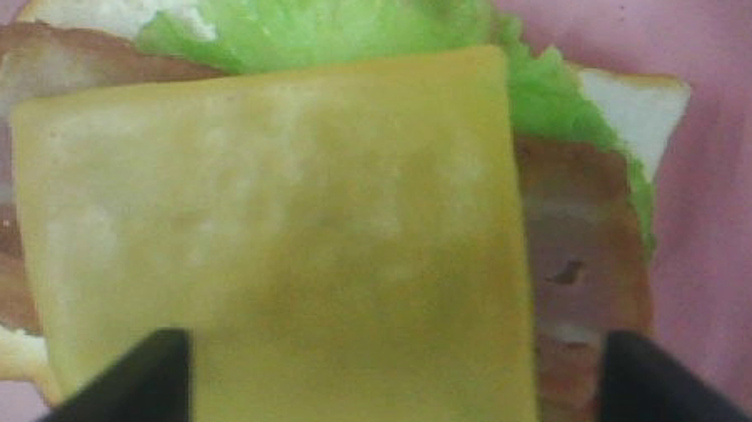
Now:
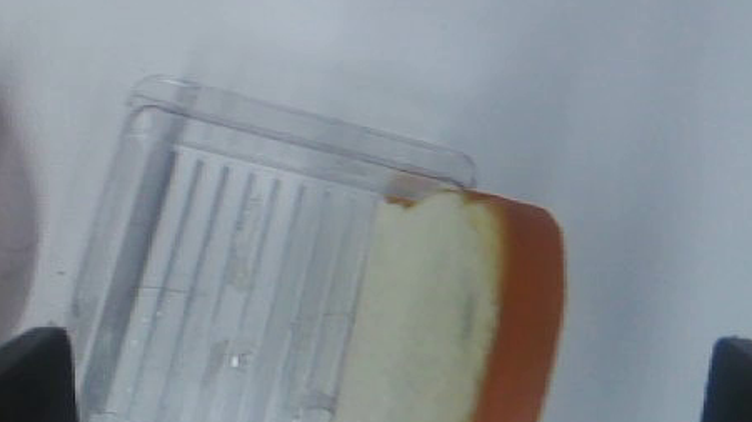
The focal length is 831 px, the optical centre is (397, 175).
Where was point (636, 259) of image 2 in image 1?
out of view
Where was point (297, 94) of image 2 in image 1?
out of view
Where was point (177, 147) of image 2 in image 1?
out of view
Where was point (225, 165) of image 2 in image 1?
out of view
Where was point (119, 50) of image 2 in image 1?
out of view
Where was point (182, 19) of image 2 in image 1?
out of view
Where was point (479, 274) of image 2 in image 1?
out of view
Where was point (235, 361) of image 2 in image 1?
out of view
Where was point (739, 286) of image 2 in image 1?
out of view
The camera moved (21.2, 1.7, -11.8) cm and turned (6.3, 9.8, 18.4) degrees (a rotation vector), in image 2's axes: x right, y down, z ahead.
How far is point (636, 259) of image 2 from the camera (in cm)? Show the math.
Same point in image 1: out of view, so can't triangulate
Depth by eye ≈ 38.8 cm
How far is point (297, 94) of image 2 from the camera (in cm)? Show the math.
Same point in image 1: out of view, so can't triangulate
Depth by eye ≈ 35.6 cm
